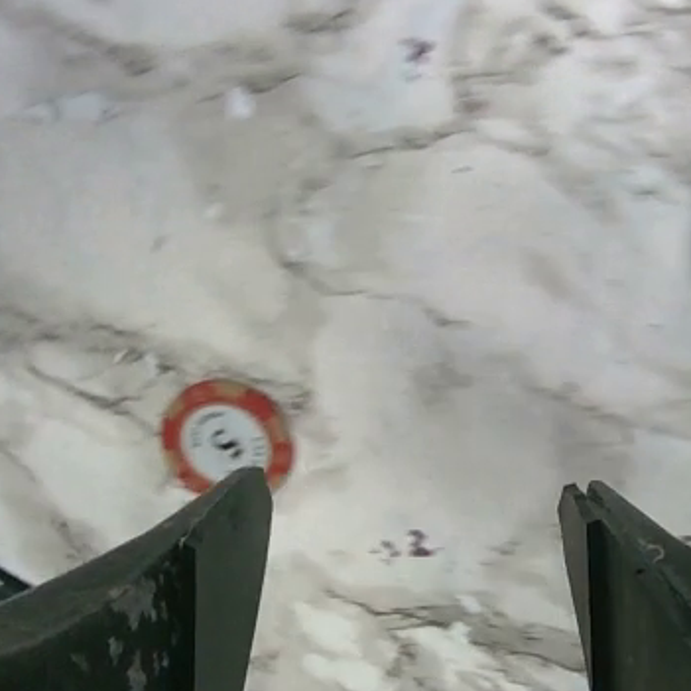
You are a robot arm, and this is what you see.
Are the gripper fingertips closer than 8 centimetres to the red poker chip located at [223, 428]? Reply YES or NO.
NO
